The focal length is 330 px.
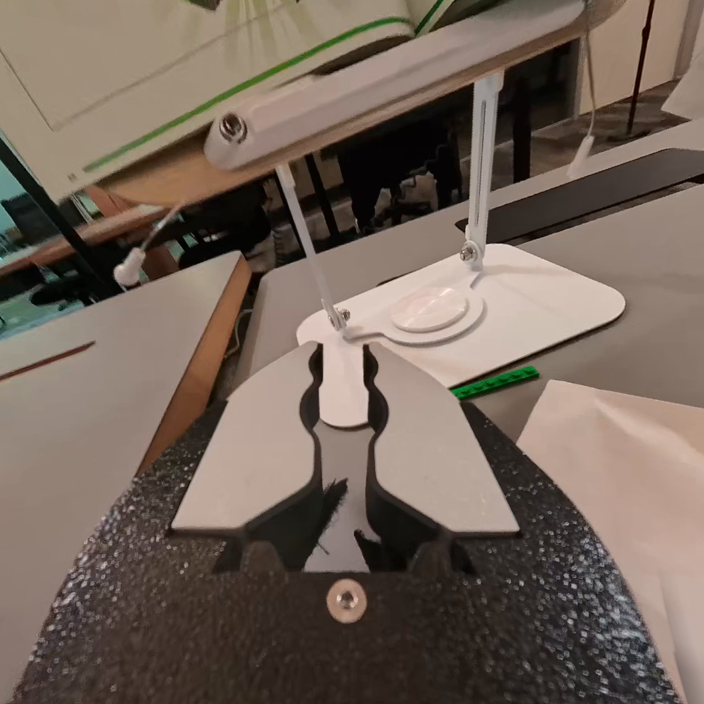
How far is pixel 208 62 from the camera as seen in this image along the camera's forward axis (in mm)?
145

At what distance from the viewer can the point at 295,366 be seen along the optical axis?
10.9 centimetres

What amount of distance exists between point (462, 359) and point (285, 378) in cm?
16.1

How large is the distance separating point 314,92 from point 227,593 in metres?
0.184

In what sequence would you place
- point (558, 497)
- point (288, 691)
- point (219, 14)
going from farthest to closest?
point (219, 14)
point (558, 497)
point (288, 691)

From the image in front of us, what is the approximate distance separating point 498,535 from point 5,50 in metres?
0.237

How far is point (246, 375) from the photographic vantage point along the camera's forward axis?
0.994 feet

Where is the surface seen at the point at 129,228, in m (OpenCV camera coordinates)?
(-0.954, -0.519, 1.428)

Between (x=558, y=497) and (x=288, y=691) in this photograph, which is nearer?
(x=288, y=691)

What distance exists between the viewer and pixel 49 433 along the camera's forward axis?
233mm

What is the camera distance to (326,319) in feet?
1.093

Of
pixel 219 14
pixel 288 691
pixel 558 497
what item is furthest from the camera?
pixel 219 14

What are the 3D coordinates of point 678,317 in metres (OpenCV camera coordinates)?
(0.199, -0.020, 0.211)

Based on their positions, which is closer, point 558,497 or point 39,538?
point 558,497

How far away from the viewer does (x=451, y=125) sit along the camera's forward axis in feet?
4.605

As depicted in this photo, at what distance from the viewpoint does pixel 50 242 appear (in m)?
1.783

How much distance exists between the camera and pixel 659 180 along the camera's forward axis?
359mm

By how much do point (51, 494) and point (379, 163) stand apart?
1.893 metres

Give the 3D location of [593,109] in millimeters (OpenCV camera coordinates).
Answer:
(1914, -1918, 2825)

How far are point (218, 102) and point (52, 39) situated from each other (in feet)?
0.213

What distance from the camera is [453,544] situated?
0.199 feet

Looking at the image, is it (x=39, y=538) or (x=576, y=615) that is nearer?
(x=576, y=615)

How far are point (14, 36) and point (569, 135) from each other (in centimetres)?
395.9
